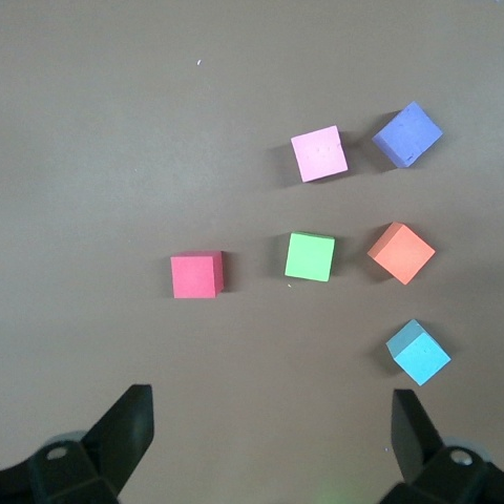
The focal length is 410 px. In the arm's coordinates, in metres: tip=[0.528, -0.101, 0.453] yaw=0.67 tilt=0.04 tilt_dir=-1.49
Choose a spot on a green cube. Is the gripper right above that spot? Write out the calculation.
Green cube: pixel (311, 251)
Where the gripper would land: (299, 265)
Offset right in the image ≈ 0.017 m
Offset up in the image ≈ 0.020 m
Image right, in the arm's axes = (cos(yaw), sin(yaw)) = (cos(0.67), sin(0.67)) = (0.784, 0.621)
Image up, in the arm's axes = (-sin(yaw), cos(yaw)) = (-0.621, 0.784)
Move = offset right × image right + offset up × image up = 0.017 × (0.784, 0.621) + 0.020 × (-0.621, 0.784) = (0.001, 0.026) m
Target = tip + move = (0.528, -0.101) + (0.001, 0.026) = (0.529, -0.075) m
Distance to move = √(0.001² + 0.026²) = 0.026 m
Lined up (within 0.02 m)? 0.026 ≥ 0.02, so no
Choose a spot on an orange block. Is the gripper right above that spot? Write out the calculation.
Orange block: pixel (402, 252)
Where the gripper would land: (299, 265)
Offset right in the image ≈ 0.141 m
Offset up in the image ≈ 0.016 m
Image right, in the arm's axes = (cos(yaw), sin(yaw)) = (cos(0.67), sin(0.67)) = (0.784, 0.621)
Image up, in the arm's axes = (-sin(yaw), cos(yaw)) = (-0.621, 0.784)
Move = offset right × image right + offset up × image up = 0.141 × (0.784, 0.621) + 0.016 × (-0.621, 0.784) = (0.101, 0.100) m
Target = tip + move = (0.528, -0.101) + (0.101, 0.100) = (0.629, -0.001) m
Distance to move = √(0.101² + 0.100²) = 0.142 m
Lined up (within 0.02 m)? 0.142 ≥ 0.02, so no
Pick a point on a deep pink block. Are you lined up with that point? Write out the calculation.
Deep pink block: pixel (196, 270)
Where the gripper would land: (299, 265)
Offset right in the image ≈ -0.142 m
Offset up in the image ≈ -0.004 m
Image right, in the arm's axes = (cos(yaw), sin(yaw)) = (cos(0.67), sin(0.67)) = (0.784, 0.621)
Image up, in the arm's axes = (-sin(yaw), cos(yaw)) = (-0.621, 0.784)
Move = offset right × image right + offset up × image up = -0.142 × (0.784, 0.621) + (-0.004) × (-0.621, 0.784) = (-0.109, -0.091) m
Target = tip + move = (0.528, -0.101) + (-0.109, -0.091) = (0.419, -0.192) m
Distance to move = √((-0.109)² + (-0.091)²) = 0.142 m
Lined up (within 0.02 m)? 0.142 ≥ 0.02, so no
